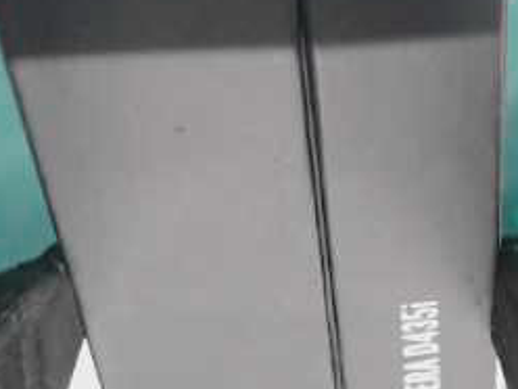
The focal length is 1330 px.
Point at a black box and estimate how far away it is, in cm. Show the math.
Pixel: (251, 153)
Opposite edges: (44, 191), (500, 191)
Span in the image = 500 − 44 = 456 px
Real span ≈ 5.1 cm
Depth = focal length × real span ÷ span in the image = 1330 × 5.1 ÷ 456 = 14.9 cm
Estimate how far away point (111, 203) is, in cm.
14.9
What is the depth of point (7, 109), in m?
0.506
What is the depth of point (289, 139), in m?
0.143
